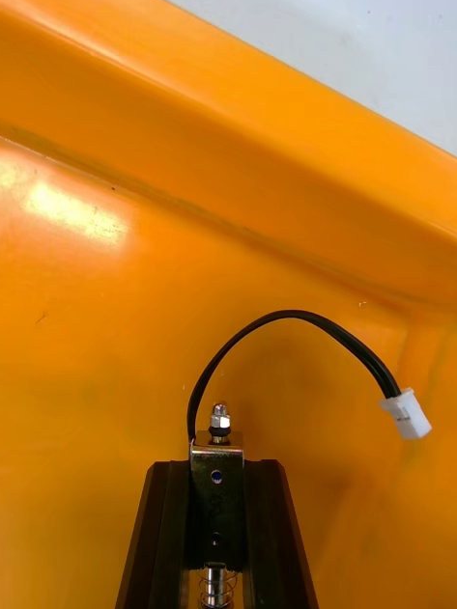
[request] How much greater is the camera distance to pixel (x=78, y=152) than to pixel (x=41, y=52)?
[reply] ~4.4 cm
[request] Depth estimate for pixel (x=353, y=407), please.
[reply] ~14.5 cm
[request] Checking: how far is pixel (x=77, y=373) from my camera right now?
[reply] ~12.4 cm
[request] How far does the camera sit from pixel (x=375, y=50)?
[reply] ~14.3 cm
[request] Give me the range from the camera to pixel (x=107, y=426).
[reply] ~12.7 cm
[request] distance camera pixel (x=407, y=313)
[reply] ~14.2 cm
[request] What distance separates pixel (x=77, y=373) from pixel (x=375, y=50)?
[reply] ~16.2 cm
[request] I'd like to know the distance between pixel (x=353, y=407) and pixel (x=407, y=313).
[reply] ~4.1 cm
